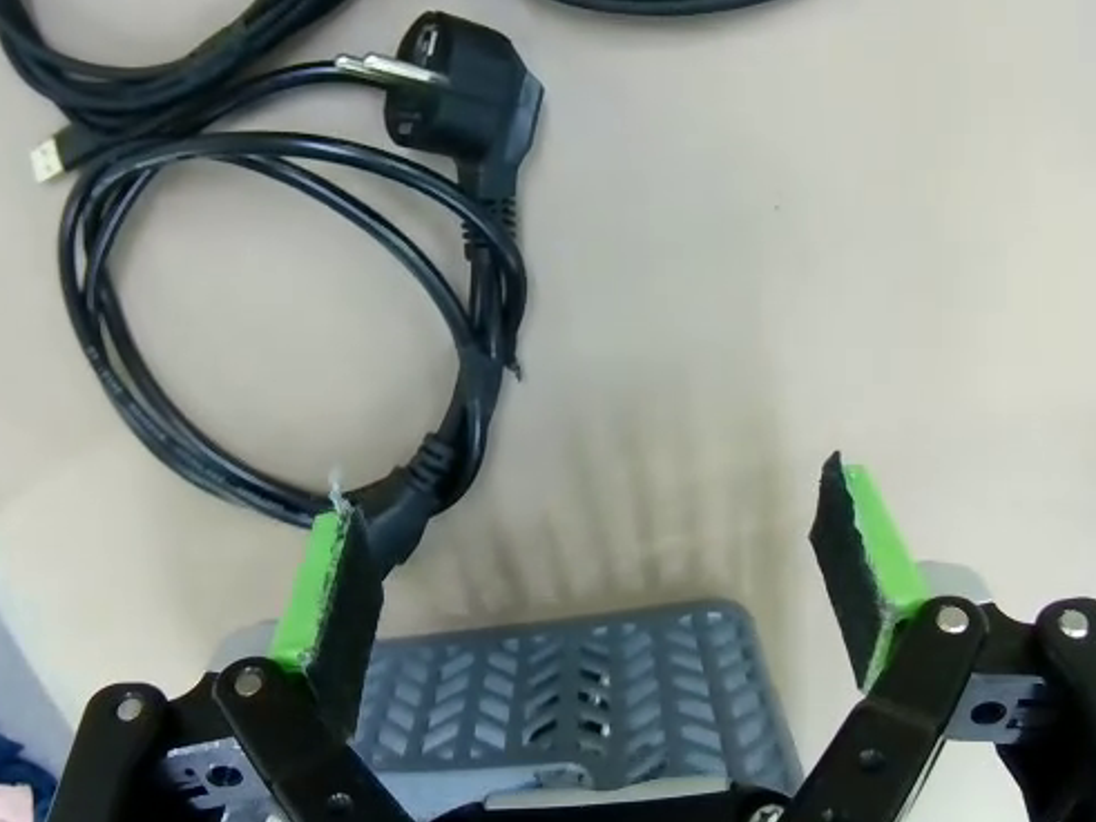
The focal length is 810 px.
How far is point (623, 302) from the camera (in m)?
0.247
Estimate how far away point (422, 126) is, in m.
0.205
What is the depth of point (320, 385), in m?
0.269
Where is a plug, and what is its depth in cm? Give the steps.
Pixel: (474, 112)
Endpoints: (396, 85), (533, 131)
Apparent size = √((533 − 396)² + (131 − 85)²) = 145 px
Real size ≈ 3.9 cm
Depth = focal length × real size / apparent size = 810 × 3.9 / 145 = 21.8 cm
